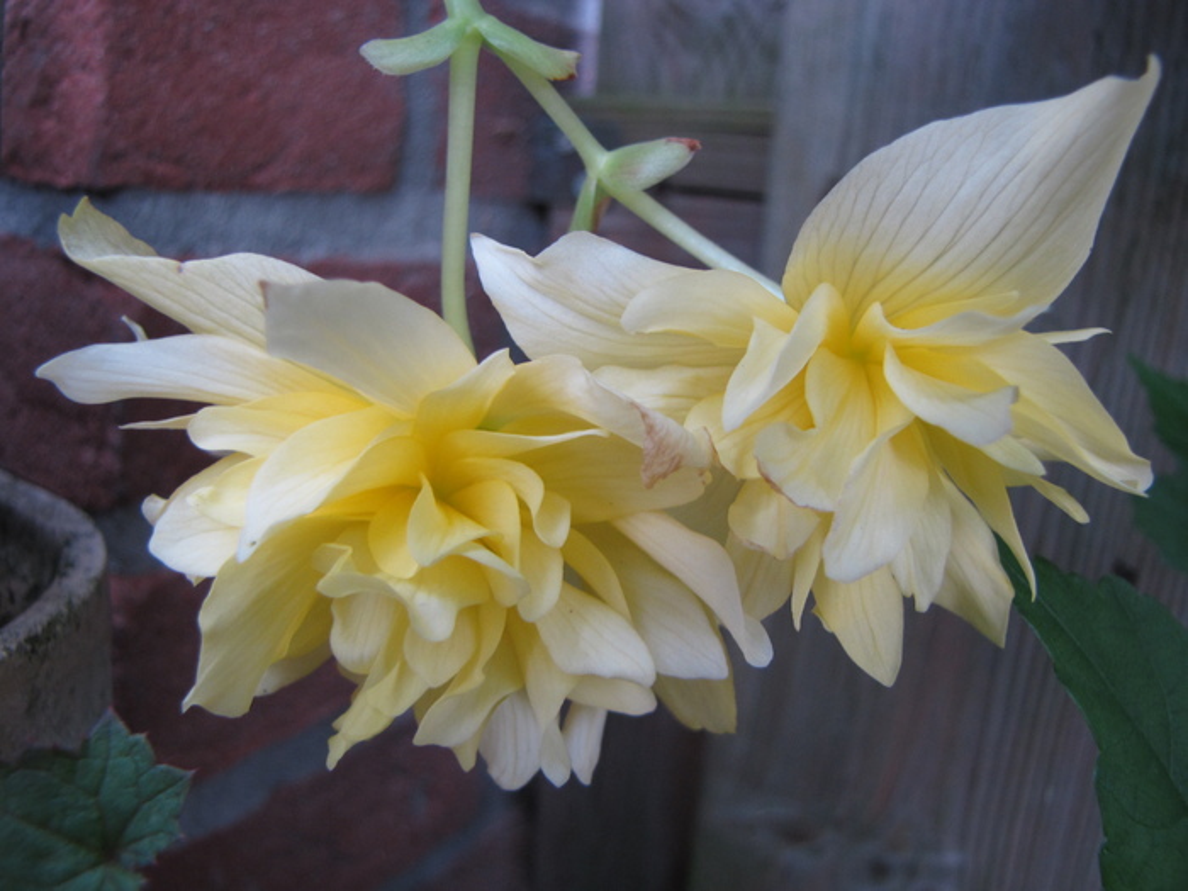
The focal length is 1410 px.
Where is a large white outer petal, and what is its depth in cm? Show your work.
Position in the image: (975, 204)
Edges: (784, 289), (1154, 85)
Size in pixels = sqrt((1154 - 784)**2 + (289 - 85)**2) = 423 px
Real size ~ 4.7 cm
Depth = focal length * real size / size in pixels = 1410 * 4.7 / 423 = 15.7 cm
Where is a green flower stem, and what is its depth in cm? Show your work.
Position in the image: (459, 189)
Edges: (459, 335), (465, 36)
Size in pixels = sqrt((465 - 459)**2 + (335 - 36)**2) = 299 px
Real size ~ 3.7 cm
Depth = focal length * real size / size in pixels = 1410 * 3.7 / 299 = 17.4 cm
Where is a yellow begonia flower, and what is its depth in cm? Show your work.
Position in the image: (416, 515)
Edges: (65, 245), (732, 708)
Size in pixels = sqrt((732 - 65)**2 + (708 - 245)**2) = 812 px
Real size ~ 9.3 cm
Depth = focal length * real size / size in pixels = 1410 * 9.3 / 812 = 16.1 cm
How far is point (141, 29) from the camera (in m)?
0.224
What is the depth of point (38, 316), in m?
0.226
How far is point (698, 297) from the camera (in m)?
0.157
